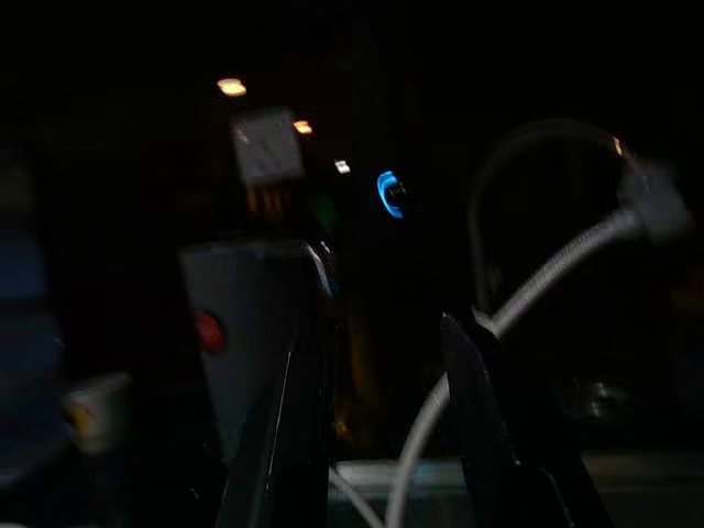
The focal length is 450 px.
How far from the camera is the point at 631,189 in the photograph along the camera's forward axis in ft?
1.10

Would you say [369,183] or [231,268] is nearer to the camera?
[231,268]

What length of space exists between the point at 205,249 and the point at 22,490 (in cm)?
34.3

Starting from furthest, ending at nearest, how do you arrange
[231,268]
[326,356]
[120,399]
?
[120,399] > [231,268] > [326,356]

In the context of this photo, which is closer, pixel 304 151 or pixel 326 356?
pixel 326 356

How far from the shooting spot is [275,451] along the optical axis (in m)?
0.07

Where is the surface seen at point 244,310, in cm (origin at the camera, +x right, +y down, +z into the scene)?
(-10.0, 5.0, 40.8)

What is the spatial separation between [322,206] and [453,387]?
401 millimetres

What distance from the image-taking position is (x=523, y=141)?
40.3 centimetres

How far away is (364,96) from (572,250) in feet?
0.96

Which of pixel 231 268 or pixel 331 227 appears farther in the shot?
pixel 331 227

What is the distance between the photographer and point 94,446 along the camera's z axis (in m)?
0.53

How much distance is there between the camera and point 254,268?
0.41 meters

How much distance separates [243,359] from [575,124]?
1.191ft

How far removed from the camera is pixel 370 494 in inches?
16.41

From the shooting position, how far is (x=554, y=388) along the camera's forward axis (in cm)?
47.9

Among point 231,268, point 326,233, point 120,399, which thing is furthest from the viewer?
point 120,399

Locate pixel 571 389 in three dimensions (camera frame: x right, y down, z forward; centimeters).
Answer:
(23.4, 14.3, 47.0)

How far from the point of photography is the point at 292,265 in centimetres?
43.1

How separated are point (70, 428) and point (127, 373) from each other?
3.85 inches

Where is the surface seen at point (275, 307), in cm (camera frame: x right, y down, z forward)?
(-7.3, 4.8, 41.9)

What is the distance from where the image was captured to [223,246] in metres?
0.41

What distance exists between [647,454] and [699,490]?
3.8 cm
